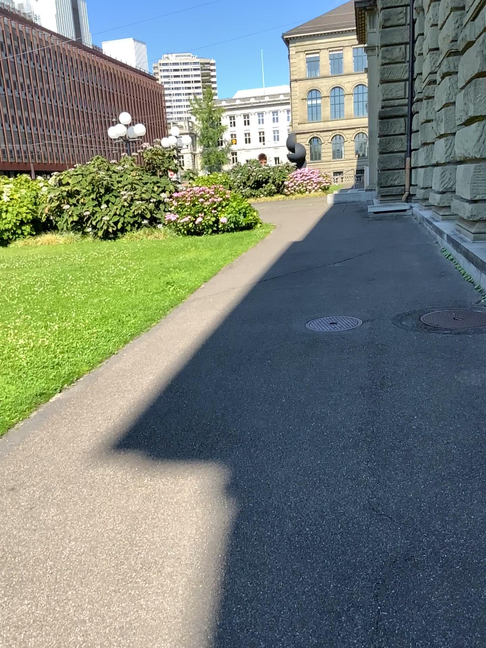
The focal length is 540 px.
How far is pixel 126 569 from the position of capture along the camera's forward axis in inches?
85.1

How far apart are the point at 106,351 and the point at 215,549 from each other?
2.91m

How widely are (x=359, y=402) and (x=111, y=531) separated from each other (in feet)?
5.77

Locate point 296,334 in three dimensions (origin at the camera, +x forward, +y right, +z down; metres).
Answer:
(4.95, 0.50, 0.16)

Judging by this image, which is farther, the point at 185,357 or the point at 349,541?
the point at 185,357

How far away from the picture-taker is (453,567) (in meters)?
2.01

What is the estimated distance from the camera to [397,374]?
385 centimetres

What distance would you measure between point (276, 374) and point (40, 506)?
195 cm

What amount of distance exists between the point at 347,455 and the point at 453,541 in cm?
78

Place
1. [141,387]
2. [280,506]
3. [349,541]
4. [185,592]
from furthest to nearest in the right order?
[141,387] > [280,506] > [349,541] > [185,592]

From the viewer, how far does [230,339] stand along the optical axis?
497 centimetres

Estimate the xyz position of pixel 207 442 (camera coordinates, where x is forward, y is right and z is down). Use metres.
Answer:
(3.14, -0.20, 0.73)

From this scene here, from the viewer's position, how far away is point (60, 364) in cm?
452

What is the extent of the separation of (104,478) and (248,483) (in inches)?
30.6

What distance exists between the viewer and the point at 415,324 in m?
4.91

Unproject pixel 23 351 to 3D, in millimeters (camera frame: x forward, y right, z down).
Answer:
(4715, -1914, 306)

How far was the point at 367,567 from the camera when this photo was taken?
206 cm

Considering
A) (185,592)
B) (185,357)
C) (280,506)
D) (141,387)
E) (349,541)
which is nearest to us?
(185,592)

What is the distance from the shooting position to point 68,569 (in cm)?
219

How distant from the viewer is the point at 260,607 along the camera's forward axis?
1.93m

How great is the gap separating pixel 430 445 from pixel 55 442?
2.17 m
